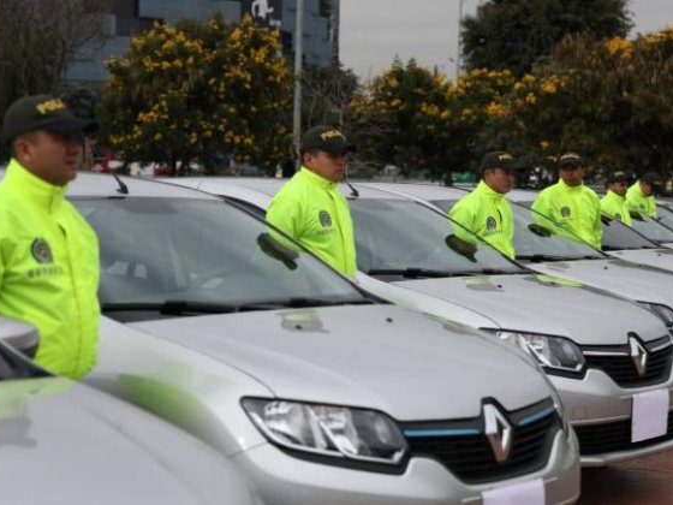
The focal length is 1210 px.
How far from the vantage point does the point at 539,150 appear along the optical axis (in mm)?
25928

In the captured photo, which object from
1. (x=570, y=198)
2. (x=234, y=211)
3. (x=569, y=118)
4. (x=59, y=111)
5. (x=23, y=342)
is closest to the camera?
(x=23, y=342)

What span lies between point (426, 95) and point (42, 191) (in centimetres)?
2754

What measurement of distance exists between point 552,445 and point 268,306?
121cm

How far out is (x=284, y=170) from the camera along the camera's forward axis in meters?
28.2

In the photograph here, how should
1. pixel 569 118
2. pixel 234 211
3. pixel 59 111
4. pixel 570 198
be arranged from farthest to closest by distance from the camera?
pixel 569 118, pixel 570 198, pixel 234 211, pixel 59 111

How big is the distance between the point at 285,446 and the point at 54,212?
111 centimetres

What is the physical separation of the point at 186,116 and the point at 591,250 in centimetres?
1786

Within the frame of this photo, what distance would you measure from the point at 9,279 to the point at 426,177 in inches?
1212

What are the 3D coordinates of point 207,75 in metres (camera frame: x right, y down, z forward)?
(-2.79, -3.82, 26.07)

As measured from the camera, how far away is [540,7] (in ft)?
150

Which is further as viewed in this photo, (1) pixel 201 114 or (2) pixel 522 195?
(1) pixel 201 114

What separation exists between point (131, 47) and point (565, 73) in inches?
383

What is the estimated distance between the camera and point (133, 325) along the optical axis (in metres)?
4.25

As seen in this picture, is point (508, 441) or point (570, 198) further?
point (570, 198)

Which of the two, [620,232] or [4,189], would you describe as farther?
[620,232]

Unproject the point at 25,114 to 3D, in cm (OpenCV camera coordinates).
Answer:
(-103, -45, 400)

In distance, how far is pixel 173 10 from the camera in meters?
63.4

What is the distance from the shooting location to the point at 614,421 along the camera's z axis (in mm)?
5572

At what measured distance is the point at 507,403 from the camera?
4147 mm

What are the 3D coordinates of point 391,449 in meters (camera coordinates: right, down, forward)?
(0.17, 0.61, 3.75)

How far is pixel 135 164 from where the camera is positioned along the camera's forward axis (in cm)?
2912

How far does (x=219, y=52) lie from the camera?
25.8 m
